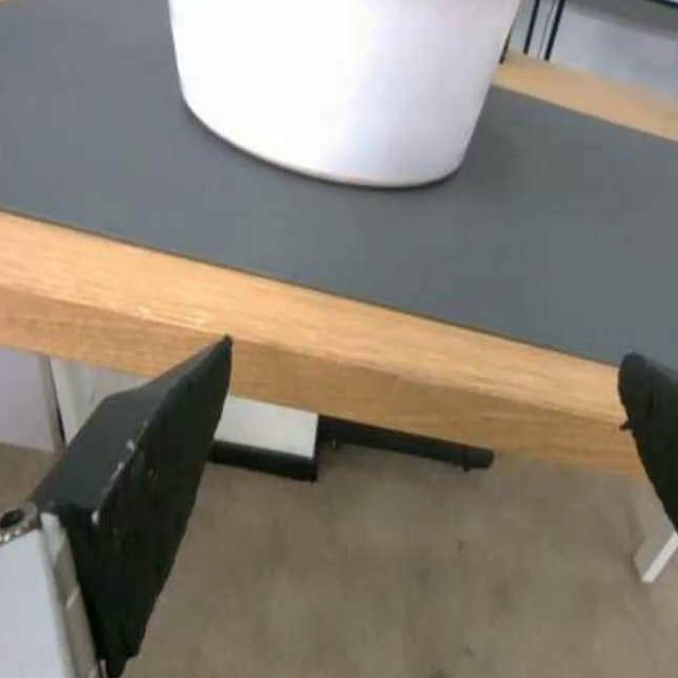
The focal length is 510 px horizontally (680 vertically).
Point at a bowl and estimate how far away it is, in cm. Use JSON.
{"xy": [344, 78], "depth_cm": 25.0}
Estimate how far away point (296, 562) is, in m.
1.02
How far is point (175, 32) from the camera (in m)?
0.29
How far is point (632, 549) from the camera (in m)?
1.23
